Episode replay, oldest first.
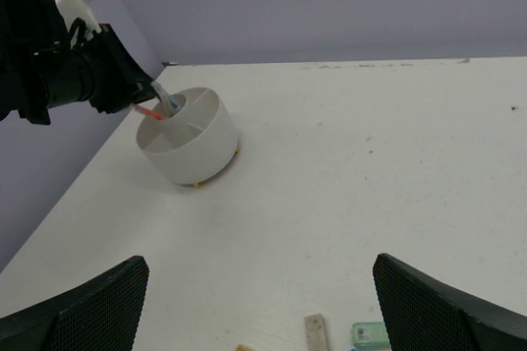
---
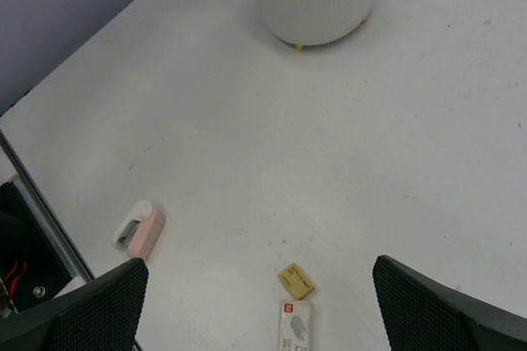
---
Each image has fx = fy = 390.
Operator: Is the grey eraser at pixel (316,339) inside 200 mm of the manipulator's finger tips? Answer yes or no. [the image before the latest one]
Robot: no
